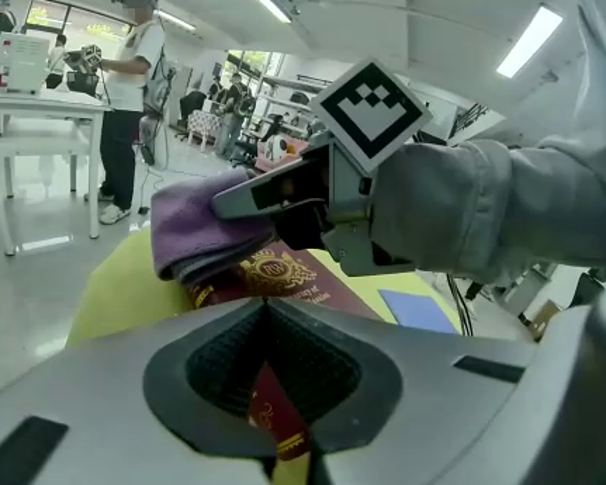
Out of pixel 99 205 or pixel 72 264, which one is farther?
pixel 99 205

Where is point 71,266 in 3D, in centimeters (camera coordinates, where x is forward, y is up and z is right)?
(72.7, -20.3, -117.3)

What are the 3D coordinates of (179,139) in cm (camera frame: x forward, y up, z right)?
(379.3, 222.1, -271.8)

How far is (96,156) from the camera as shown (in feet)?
2.250

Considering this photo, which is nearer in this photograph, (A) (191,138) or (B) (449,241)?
(B) (449,241)

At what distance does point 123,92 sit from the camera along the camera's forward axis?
73.1 centimetres

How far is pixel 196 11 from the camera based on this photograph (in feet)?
7.418

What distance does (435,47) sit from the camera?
217.9cm

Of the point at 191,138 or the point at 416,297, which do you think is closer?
the point at 416,297

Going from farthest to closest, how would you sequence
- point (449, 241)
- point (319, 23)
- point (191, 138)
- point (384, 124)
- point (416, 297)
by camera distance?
1. point (191, 138)
2. point (319, 23)
3. point (416, 297)
4. point (449, 241)
5. point (384, 124)

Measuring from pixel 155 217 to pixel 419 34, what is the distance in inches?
152.92

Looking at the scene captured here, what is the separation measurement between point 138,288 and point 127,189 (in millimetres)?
1450

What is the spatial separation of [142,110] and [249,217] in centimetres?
138.9

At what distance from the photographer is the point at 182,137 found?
3985 mm

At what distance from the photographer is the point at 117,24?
6.542ft

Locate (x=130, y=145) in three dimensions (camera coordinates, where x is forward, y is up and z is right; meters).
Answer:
(0.978, 0.586, -1.102)

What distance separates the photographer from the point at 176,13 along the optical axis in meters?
2.224

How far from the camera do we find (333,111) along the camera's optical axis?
128 mm

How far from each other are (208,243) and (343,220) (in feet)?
0.391

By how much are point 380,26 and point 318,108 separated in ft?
12.271

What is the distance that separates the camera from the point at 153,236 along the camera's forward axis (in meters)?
0.180

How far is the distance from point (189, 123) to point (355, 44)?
366.8cm

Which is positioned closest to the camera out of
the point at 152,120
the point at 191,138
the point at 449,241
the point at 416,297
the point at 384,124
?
the point at 384,124
